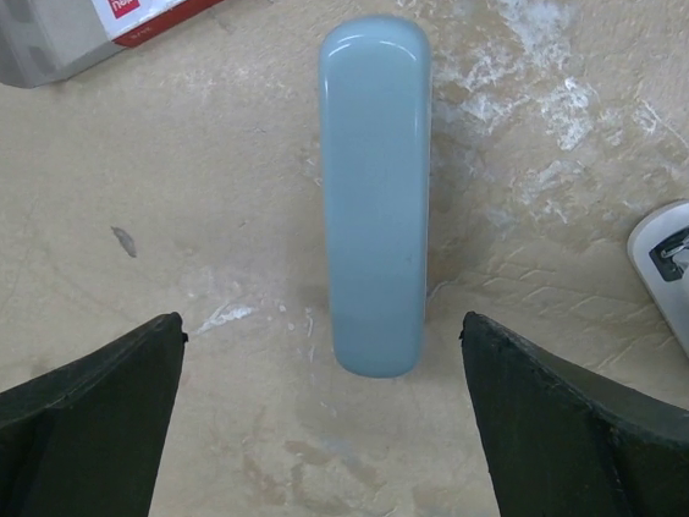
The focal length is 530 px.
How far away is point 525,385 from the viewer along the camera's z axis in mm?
106

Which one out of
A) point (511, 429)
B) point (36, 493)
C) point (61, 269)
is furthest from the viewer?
point (61, 269)

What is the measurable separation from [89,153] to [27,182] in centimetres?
3.2

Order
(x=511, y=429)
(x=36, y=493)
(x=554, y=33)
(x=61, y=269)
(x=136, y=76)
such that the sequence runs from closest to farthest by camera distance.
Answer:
(x=36, y=493) < (x=511, y=429) < (x=554, y=33) < (x=136, y=76) < (x=61, y=269)

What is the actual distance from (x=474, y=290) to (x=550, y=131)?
0.059 m

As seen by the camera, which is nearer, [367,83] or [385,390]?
[367,83]

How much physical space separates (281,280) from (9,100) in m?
0.129

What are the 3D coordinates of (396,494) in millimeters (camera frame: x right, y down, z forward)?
(21, 95, 214)

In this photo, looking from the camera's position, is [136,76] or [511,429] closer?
[511,429]

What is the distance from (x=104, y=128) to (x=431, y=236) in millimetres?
130

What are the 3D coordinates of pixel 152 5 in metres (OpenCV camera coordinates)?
(-0.063, -0.083, 0.171)

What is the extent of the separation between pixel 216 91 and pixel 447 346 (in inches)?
4.92

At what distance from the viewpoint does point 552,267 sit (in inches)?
7.28

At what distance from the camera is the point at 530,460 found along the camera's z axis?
103 millimetres

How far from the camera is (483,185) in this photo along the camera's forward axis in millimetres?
182

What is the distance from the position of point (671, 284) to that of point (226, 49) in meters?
0.168

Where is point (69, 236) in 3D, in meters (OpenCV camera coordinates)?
(-0.113, -0.009, 0.211)

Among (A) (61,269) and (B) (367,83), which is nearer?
(B) (367,83)

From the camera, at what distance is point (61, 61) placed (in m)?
0.191

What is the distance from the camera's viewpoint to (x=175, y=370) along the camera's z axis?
141mm

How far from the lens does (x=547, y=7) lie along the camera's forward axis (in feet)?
0.549

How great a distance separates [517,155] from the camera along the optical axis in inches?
7.02

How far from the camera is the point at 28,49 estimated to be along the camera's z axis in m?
0.187
